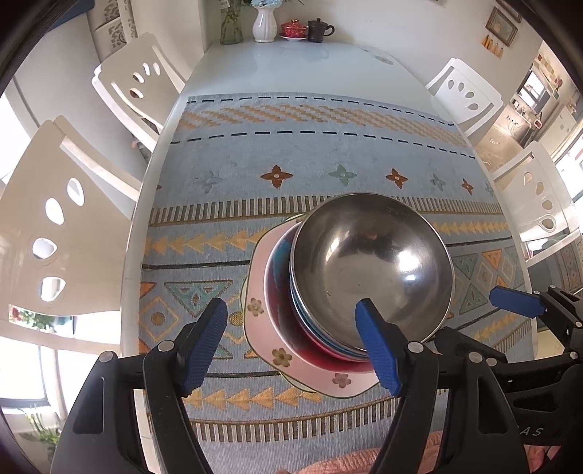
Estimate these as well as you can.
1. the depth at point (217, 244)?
26.1 centimetres
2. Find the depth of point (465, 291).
25.9 centimetres
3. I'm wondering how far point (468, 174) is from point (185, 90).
68.5 centimetres
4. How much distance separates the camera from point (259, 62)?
48.3 centimetres
